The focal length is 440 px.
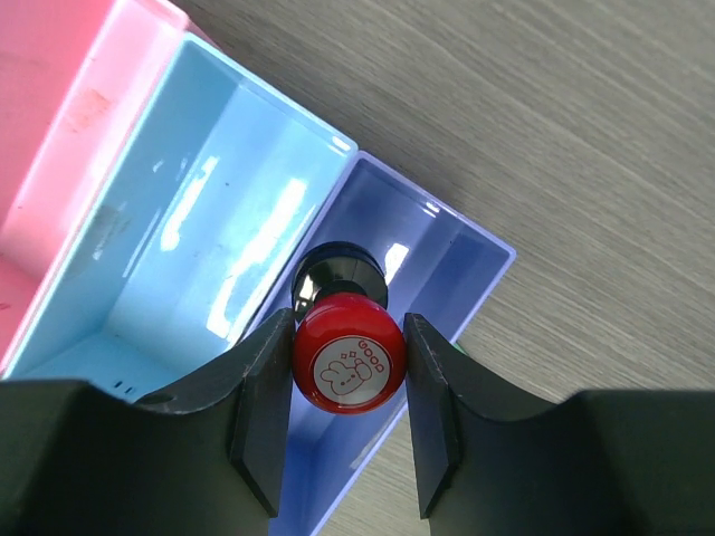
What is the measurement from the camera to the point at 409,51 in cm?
22.2

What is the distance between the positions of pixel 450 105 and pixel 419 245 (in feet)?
0.245

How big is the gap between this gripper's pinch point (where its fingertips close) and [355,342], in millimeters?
26

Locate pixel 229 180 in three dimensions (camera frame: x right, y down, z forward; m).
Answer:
(-0.069, -0.046, 0.231)

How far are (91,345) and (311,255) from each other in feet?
0.458

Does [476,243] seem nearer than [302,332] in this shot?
No

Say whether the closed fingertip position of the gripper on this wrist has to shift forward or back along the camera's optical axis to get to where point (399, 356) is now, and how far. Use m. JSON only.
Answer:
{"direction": "back", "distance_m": 0.022}

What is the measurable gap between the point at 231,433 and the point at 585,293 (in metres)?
0.234

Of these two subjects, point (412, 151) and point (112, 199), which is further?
point (412, 151)

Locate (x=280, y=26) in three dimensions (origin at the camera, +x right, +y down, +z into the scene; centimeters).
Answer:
(-4.0, -12.2, 21.9)

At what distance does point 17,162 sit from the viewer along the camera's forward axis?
0.219 metres

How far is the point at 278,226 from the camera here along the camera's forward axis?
0.772 ft

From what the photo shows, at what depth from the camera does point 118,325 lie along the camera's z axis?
247 millimetres

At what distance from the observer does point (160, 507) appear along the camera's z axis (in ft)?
0.162

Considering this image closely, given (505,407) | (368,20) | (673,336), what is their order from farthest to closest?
(673,336) > (368,20) > (505,407)

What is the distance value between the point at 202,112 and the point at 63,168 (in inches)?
3.59

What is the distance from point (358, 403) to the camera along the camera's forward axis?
130 mm

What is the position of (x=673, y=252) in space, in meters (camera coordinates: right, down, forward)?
(0.175, -0.008, 0.241)

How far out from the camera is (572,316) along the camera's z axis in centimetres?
24.9

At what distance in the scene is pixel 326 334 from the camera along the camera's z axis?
0.123 metres

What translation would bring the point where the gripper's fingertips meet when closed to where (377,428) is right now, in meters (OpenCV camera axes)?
(0.011, 0.053, 0.042)

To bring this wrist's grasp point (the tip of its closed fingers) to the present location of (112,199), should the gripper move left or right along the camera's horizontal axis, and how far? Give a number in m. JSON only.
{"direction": "left", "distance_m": 0.095}

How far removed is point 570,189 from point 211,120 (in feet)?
0.627

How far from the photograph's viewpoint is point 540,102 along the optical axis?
0.742 ft

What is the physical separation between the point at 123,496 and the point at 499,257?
0.157 meters

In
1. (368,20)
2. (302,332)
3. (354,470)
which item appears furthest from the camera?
(368,20)

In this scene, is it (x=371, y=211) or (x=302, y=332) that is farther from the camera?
(x=371, y=211)
